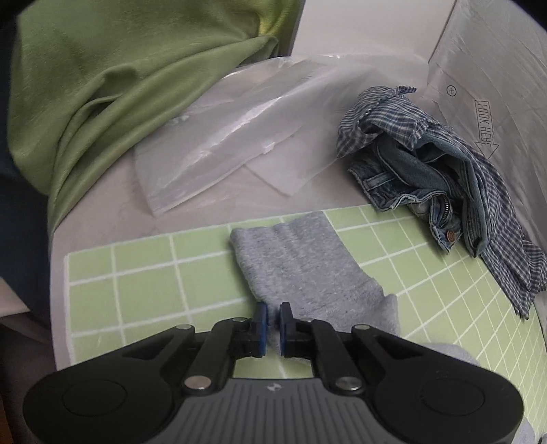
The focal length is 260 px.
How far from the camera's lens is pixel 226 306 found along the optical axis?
0.17m

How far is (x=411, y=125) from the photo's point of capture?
0.610 feet

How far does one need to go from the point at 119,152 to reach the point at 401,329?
0.30 meters

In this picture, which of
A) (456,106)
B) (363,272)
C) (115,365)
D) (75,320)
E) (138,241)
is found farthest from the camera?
(456,106)

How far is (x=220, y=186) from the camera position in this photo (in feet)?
0.72

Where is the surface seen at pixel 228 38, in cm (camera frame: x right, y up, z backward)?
(-6.9, 32.4, -29.0)

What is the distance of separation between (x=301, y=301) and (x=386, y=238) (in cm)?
13.1

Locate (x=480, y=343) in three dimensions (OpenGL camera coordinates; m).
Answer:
(0.245, -0.112, -0.212)

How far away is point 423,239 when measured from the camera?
0.869 ft

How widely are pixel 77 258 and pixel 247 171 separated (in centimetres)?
17.2

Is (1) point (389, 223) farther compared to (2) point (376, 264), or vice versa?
(1) point (389, 223)

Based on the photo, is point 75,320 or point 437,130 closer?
point 75,320

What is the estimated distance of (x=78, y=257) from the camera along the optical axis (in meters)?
0.15

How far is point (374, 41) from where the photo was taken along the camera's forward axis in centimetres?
31.3

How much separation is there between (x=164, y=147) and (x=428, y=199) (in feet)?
0.95

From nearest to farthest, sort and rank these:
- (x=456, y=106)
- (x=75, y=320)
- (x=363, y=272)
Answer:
(x=75, y=320)
(x=363, y=272)
(x=456, y=106)

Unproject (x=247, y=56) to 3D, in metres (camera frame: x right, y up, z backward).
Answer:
(-0.038, 0.281, -0.293)

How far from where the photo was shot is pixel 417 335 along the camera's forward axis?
0.644 ft

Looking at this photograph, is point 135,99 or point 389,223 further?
point 389,223

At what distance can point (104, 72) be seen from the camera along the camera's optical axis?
0.605 feet

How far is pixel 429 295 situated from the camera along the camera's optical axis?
22.4 centimetres

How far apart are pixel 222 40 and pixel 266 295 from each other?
366mm

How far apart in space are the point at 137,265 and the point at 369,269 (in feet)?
0.62
